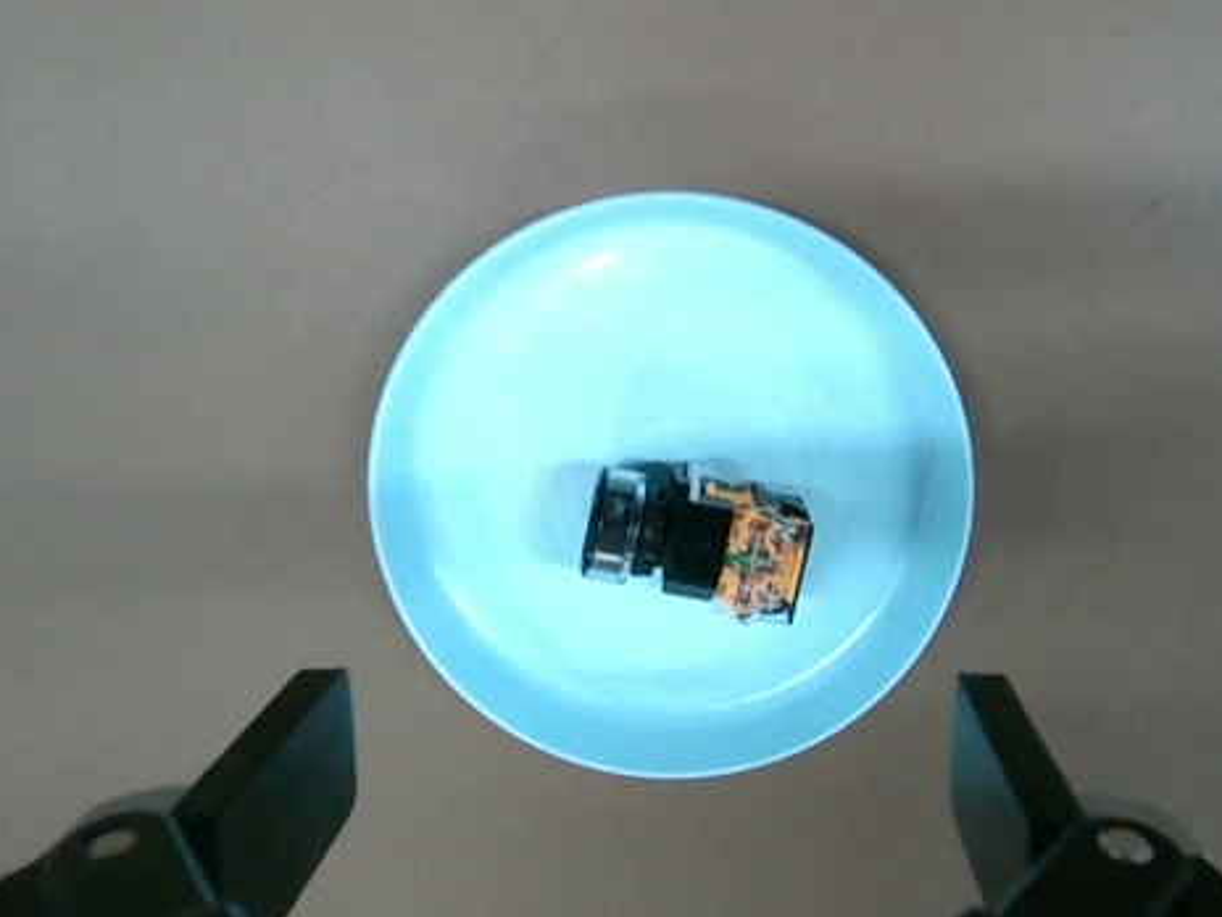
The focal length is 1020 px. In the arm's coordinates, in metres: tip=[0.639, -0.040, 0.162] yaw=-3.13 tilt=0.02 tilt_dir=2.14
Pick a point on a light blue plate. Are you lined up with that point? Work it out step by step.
Light blue plate: pixel (670, 325)
Where the gripper would land: (677, 502)
Error right in the picture ≈ -0.001 m
Error up in the picture ≈ 0.052 m
Picture right, in the arm's axes = (cos(yaw), sin(yaw)) = (cos(-3.13), sin(-3.13)) = (-1.000, -0.012)
Picture up, in the arm's axes = (-sin(yaw), cos(yaw)) = (0.012, -1.000)
Move = error right × picture right + error up × picture up = -0.001 × (-1.000, -0.012) + 0.052 × (0.012, -1.000) = (0.002, -0.052) m
Goal = tip + move = (0.639, -0.040) + (0.002, -0.052) = (0.641, -0.092) m
Distance to move = √(0.002² + (-0.052)²) = 0.052 m
Lined up (within 0.02 m)? 0.052 ≥ 0.02, so no
